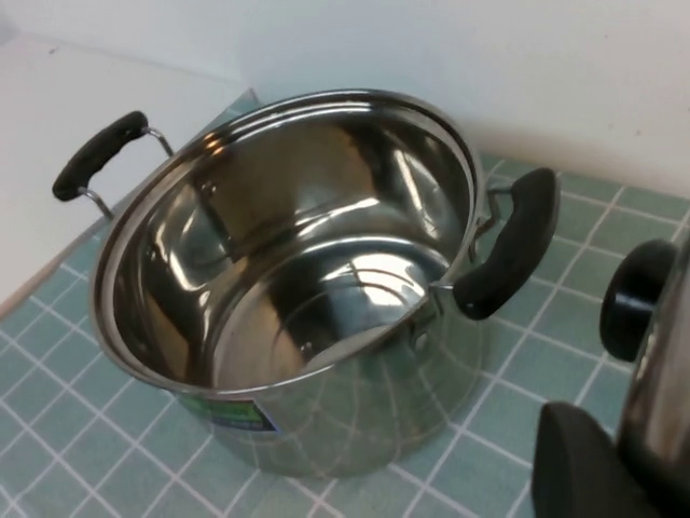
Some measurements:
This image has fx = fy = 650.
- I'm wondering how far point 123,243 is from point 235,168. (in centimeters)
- 9.7 centimeters
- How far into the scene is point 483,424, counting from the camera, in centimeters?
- 39.2 centimeters
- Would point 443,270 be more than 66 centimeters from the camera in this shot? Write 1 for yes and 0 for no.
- 0
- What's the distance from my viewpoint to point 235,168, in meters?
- 0.466 meters
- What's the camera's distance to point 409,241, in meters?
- 0.473 meters
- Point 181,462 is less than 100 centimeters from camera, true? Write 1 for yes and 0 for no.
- 1
